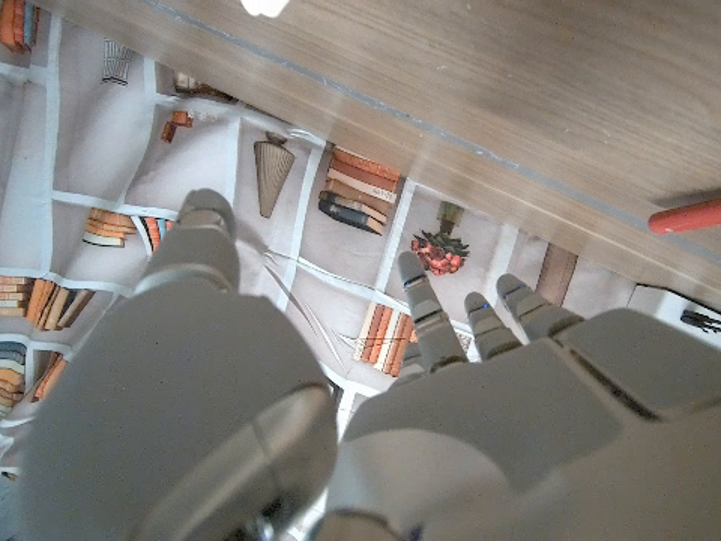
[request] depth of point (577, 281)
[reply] Looks like 51.8 cm.
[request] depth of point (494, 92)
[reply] Looks like 19.3 cm.
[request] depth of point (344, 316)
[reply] Looks like 60.1 cm.
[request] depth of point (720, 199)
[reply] Looks like 16.7 cm.
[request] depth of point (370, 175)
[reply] Looks like 58.0 cm.
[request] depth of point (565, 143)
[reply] Looks like 20.7 cm.
